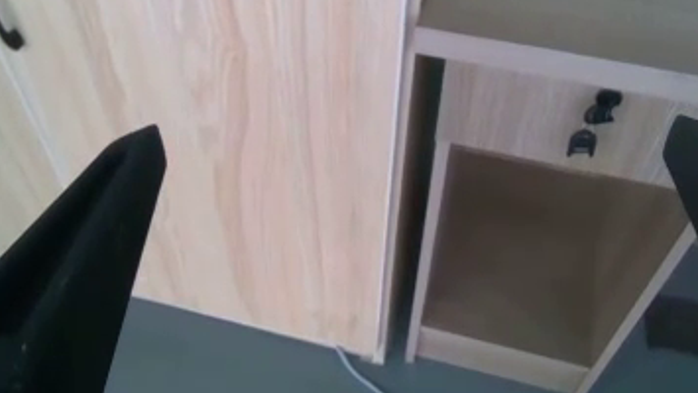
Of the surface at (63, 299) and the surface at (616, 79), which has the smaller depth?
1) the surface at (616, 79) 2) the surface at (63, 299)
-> 2
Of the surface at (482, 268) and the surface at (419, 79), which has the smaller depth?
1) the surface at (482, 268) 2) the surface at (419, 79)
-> 2
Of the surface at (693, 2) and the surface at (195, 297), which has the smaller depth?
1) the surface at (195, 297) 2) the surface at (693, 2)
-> 2
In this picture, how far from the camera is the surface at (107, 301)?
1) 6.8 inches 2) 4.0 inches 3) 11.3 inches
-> 2
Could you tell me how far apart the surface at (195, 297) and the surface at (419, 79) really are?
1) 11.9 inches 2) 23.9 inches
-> 2
